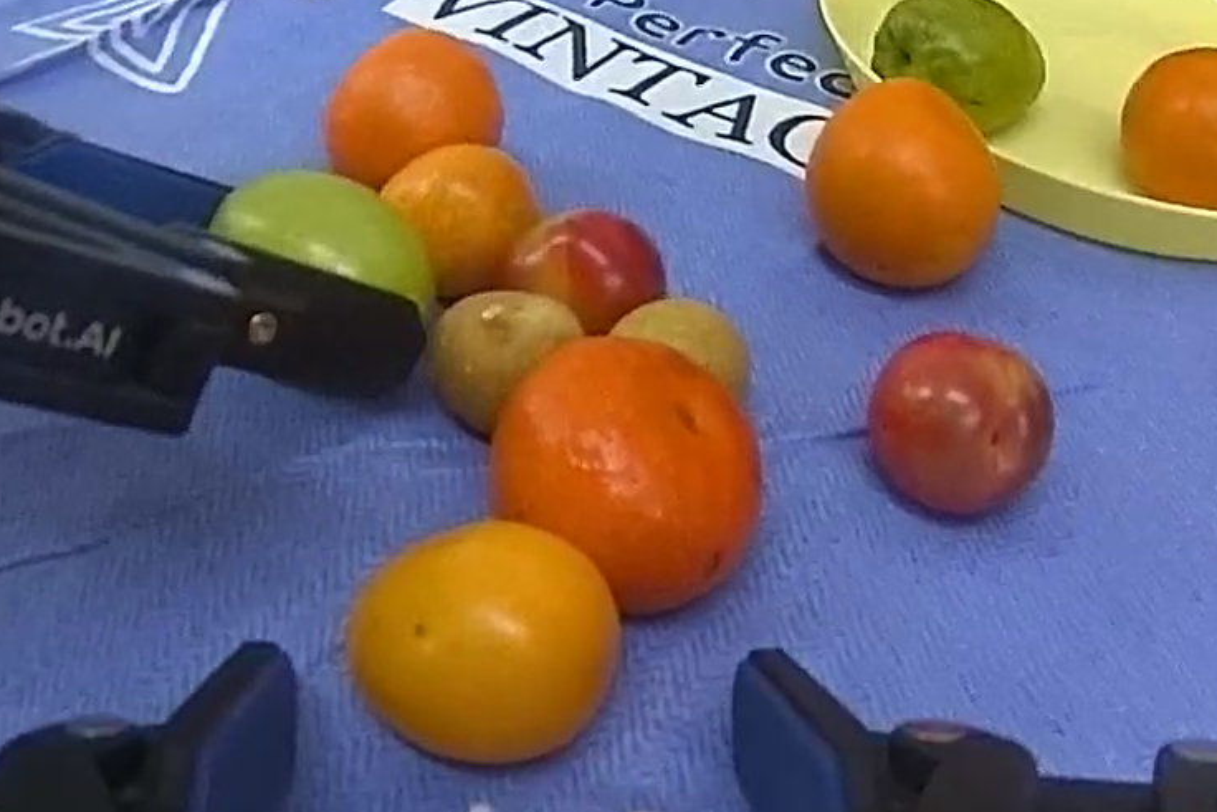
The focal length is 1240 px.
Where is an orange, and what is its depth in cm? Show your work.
Location: (627, 453)
Edges: (522, 382), (745, 553)
Size in pixels = sqrt((745 - 522)**2 + (553 - 382)**2) = 281 px
Physical size ~ 4.1 cm
Distance from the camera = focal length * physical size / size in pixels = 1240 * 4.1 / 281 = 18.1 cm
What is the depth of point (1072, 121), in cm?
30.2
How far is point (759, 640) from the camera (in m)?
0.180
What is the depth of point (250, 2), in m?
0.361
